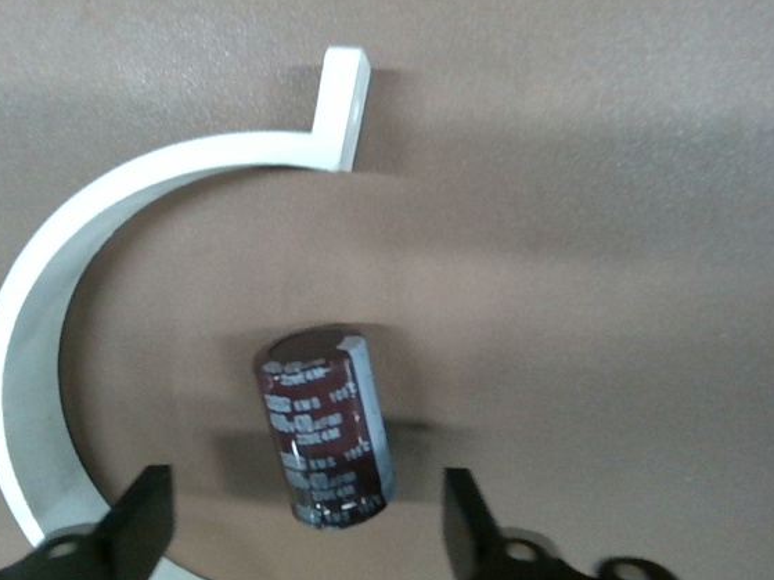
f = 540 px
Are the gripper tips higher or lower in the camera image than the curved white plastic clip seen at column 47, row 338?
Lower.
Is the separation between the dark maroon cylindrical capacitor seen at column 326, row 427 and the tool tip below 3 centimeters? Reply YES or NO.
NO
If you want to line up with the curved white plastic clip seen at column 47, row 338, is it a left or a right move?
Left.
